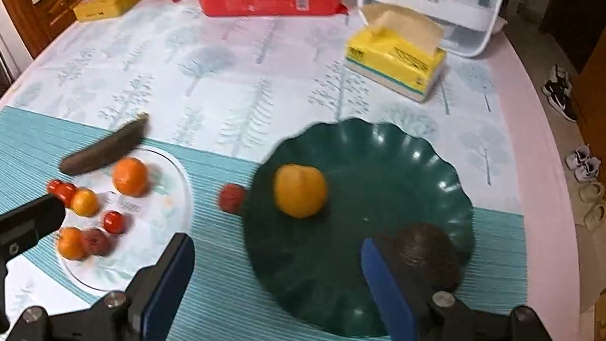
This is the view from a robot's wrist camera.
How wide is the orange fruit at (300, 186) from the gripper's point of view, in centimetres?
approx. 5.0 cm

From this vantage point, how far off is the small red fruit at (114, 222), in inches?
approx. 11.9 in

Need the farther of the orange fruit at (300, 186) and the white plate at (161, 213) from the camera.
the white plate

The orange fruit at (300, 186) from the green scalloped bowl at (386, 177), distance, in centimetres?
approx. 11.3 cm

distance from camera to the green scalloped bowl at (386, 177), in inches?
approx. 12.9 in

